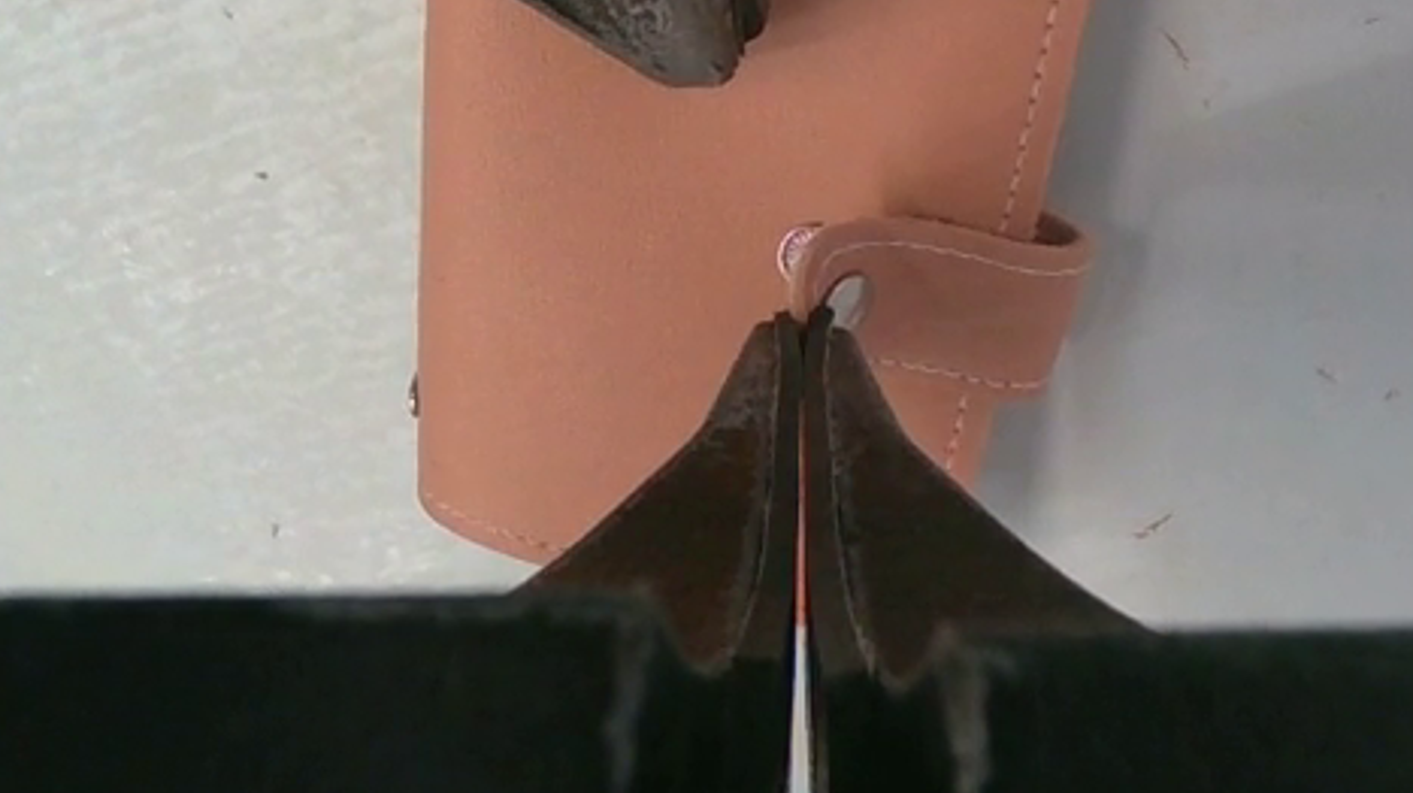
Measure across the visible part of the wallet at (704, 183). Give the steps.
Physical size ~ 7.8 cm
Edge pixels: (425, 176), (1045, 193)
Size in pixels = sqrt((1045 - 425)**2 + (193 - 176)**2) = 620 px
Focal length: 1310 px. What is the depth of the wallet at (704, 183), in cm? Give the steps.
Depth = focal length * physical size / size in pixels = 1310 * 7.8 / 620 = 16.5 cm
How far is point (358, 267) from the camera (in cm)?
19.2
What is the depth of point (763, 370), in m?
0.13
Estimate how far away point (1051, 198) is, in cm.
16.6
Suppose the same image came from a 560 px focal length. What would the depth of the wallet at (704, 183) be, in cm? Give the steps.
Depth = focal length * physical size / size in pixels = 560 * 7.8 / 620 = 7.0 cm
